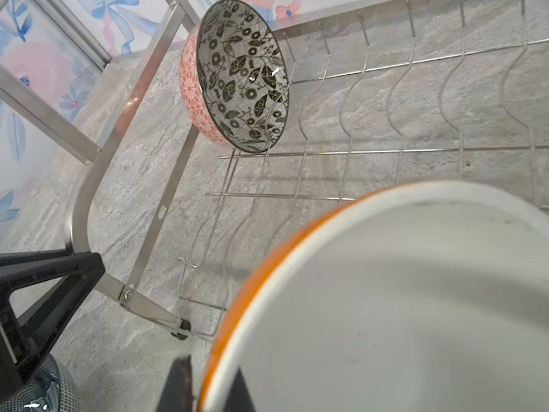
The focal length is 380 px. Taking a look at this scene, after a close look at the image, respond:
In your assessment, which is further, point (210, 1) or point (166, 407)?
point (210, 1)

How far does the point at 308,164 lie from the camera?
1.181ft

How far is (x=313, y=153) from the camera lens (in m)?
0.36

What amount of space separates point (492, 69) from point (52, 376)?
45.4cm

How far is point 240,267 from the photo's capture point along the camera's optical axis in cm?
33.9

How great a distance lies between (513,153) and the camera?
294mm

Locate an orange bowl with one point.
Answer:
(424,340)

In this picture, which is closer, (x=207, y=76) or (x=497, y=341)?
(x=497, y=341)

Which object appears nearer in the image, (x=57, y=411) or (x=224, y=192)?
(x=57, y=411)

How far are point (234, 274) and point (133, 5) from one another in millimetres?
478

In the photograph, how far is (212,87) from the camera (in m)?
0.29

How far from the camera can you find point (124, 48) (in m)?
0.67

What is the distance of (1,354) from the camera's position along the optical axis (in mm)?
183

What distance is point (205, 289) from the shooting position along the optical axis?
0.34 metres

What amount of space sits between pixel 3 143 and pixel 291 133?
1.734 feet

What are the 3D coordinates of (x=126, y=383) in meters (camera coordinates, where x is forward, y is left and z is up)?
(0.333, 0.133, -0.147)

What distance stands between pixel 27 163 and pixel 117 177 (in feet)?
0.94

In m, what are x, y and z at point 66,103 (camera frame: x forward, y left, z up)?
(0.671, 0.414, 0.191)
